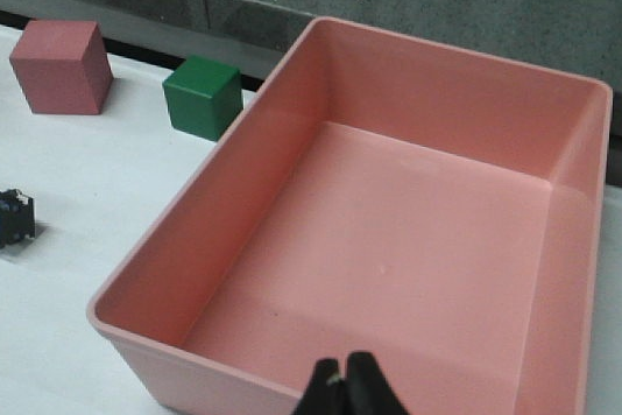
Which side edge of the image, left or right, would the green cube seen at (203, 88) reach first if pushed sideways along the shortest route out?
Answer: Left
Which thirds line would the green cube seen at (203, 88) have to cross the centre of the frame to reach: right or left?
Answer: Right
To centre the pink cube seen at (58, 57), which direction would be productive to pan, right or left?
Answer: Left
